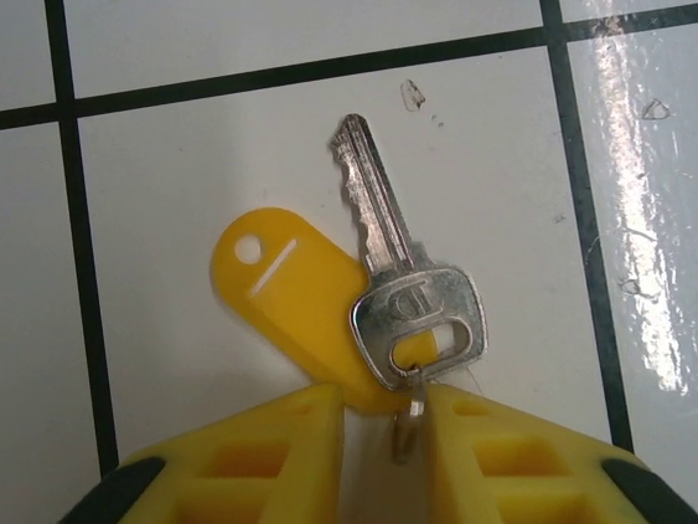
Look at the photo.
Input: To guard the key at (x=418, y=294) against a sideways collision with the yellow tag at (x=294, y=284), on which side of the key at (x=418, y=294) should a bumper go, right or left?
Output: left
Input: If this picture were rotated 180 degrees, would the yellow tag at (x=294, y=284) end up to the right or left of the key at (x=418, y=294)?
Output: right
